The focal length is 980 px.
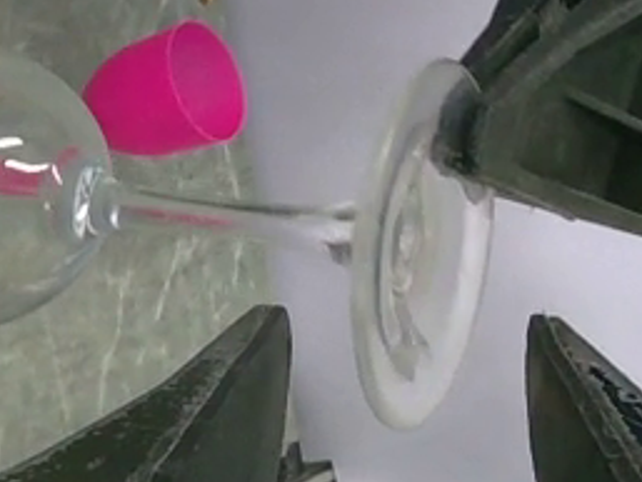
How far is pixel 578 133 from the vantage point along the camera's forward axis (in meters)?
0.22

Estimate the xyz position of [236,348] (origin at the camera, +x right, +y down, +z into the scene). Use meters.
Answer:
(-0.010, 0.013, 0.122)

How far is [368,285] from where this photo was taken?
15.7 cm

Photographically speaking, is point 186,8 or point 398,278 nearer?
point 398,278

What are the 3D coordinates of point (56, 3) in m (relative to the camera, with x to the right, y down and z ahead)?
(-0.209, -0.190, 0.787)

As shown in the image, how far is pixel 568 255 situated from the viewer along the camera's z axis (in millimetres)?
893

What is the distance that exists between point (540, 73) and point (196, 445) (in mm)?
129

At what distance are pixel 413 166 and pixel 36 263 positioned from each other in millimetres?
85

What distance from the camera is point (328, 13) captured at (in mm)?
1007

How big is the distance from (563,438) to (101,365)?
26.67 inches

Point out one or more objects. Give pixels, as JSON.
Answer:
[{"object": "slender stem", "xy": [223, 218]}]

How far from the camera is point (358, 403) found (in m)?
1.00

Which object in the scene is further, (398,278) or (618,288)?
(618,288)

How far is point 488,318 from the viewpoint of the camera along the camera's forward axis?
0.93m

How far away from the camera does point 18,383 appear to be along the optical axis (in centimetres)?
68.3

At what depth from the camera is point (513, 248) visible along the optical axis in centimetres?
91.9

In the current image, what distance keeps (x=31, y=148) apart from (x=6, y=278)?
0.088 feet
